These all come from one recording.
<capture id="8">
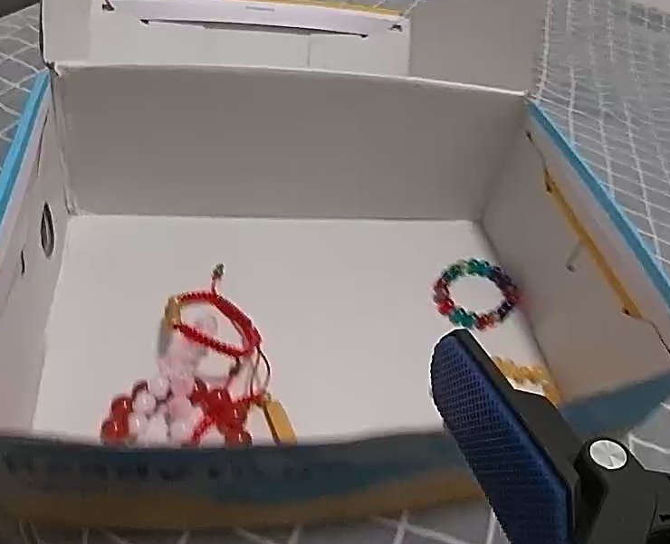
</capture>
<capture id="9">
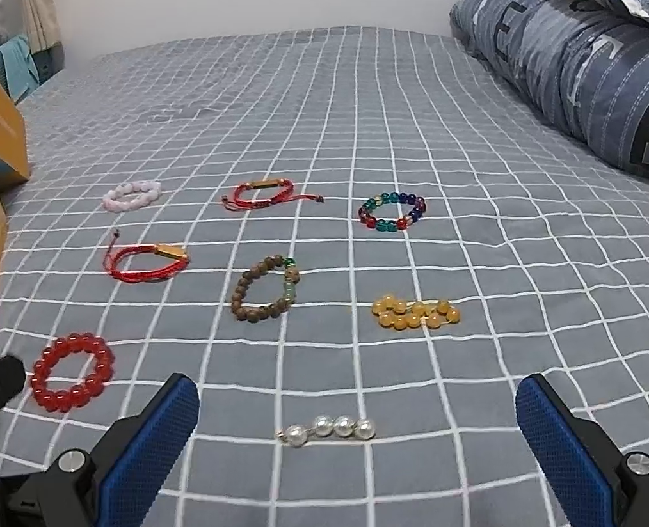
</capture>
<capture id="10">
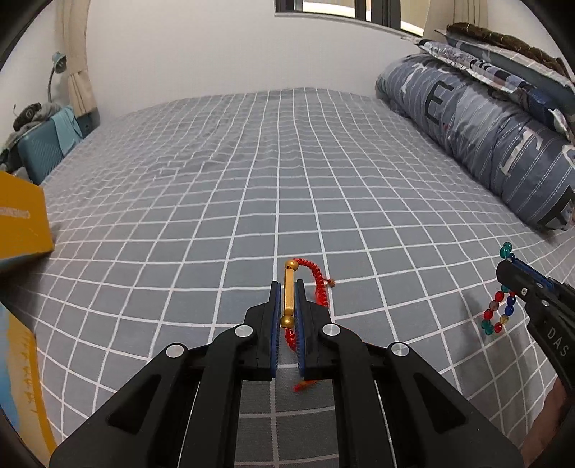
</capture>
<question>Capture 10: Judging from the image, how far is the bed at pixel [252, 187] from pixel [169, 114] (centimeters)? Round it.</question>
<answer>In the real scene, the bed at pixel [252, 187] and pixel [169, 114] are separated by 66 cm, point to point.</answer>
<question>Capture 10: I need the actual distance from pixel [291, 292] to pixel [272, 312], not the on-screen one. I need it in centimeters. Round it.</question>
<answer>Pixel [272, 312] lies at a distance from pixel [291, 292] of about 3 cm.</answer>
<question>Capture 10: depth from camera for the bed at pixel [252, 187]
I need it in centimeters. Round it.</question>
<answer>The camera sees the bed at pixel [252, 187] at a depth of 34 cm.</answer>
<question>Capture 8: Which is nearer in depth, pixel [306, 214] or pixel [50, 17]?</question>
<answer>Comparing pixel [306, 214] with pixel [50, 17], the nearer to the camera is pixel [50, 17].</answer>
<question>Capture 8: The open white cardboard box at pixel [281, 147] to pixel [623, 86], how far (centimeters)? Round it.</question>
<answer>As the crow flies, the open white cardboard box at pixel [281, 147] to pixel [623, 86] is 75 cm.</answer>
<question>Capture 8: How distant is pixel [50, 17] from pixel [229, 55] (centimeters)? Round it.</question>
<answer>Pixel [50, 17] lies at a distance from pixel [229, 55] of about 25 cm.</answer>
